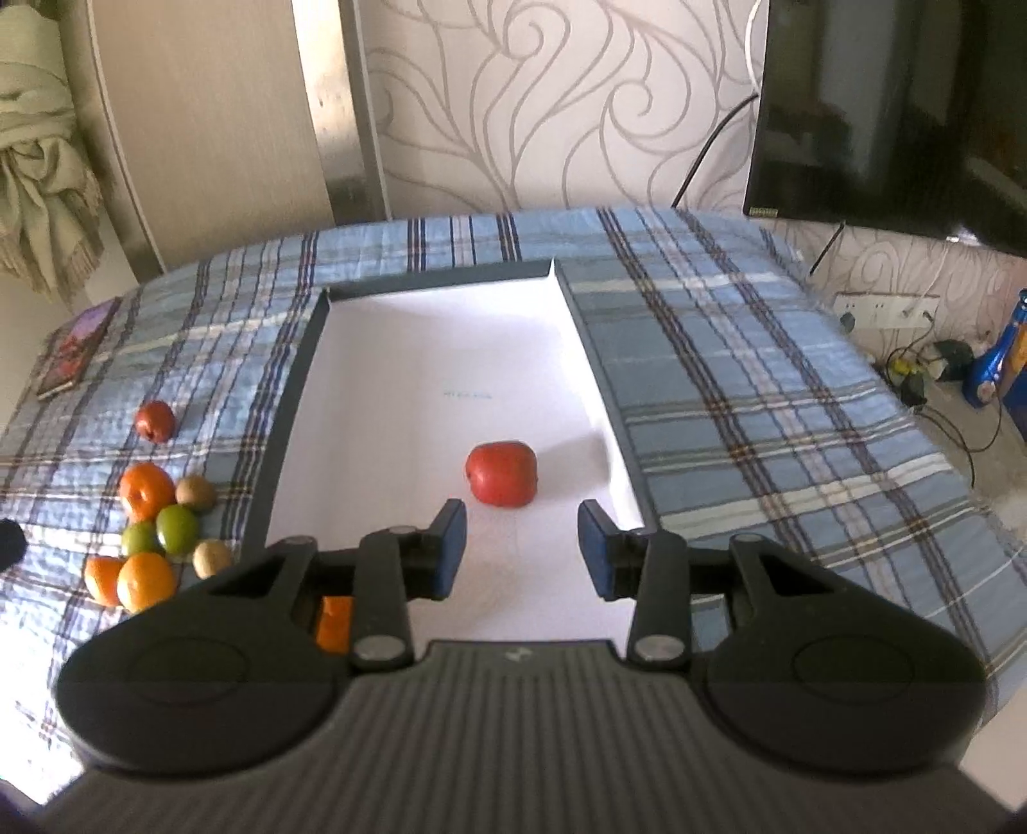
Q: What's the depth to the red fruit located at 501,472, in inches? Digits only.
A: 8.7
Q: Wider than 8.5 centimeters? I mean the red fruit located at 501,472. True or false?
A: false
